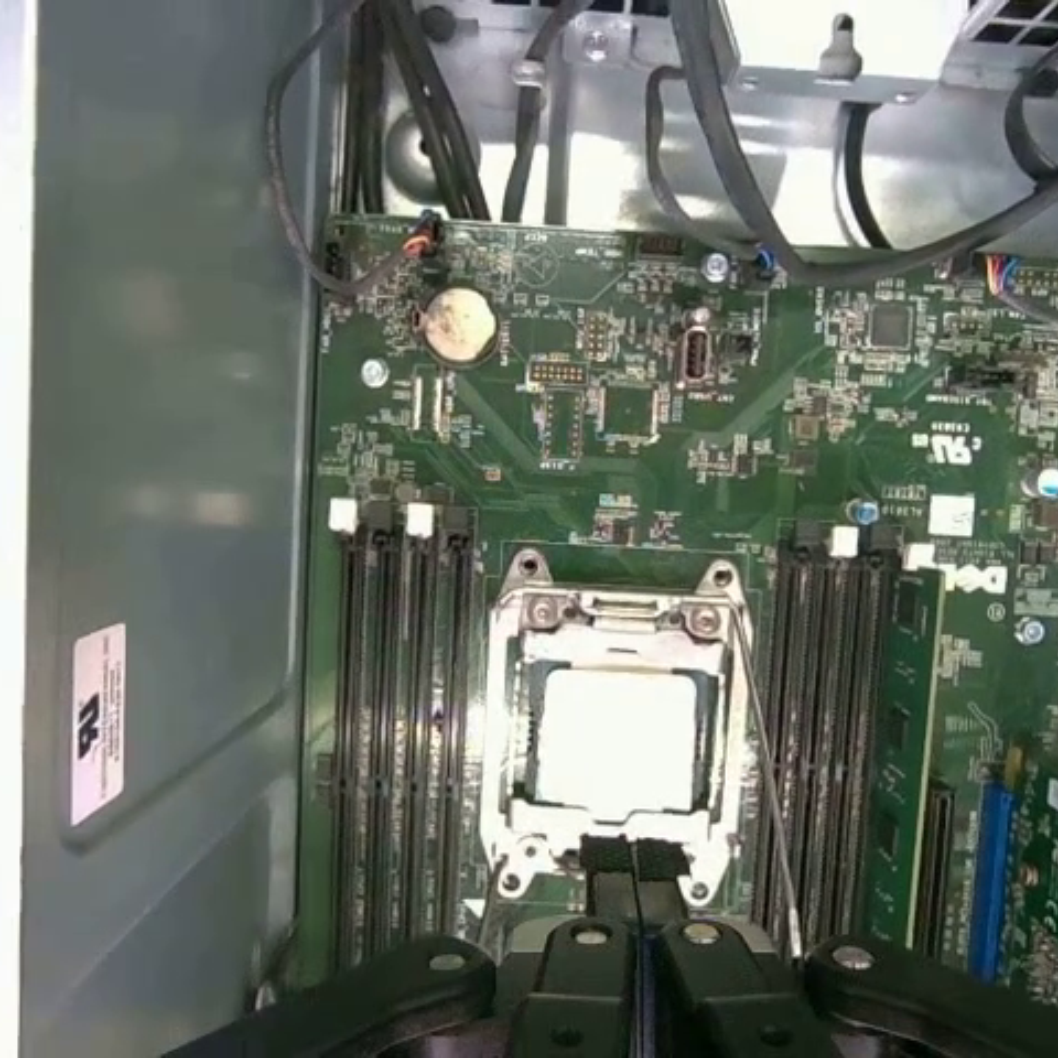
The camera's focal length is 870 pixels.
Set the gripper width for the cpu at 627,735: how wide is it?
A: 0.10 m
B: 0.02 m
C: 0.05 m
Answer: C
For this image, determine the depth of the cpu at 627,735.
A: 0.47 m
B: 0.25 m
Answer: B
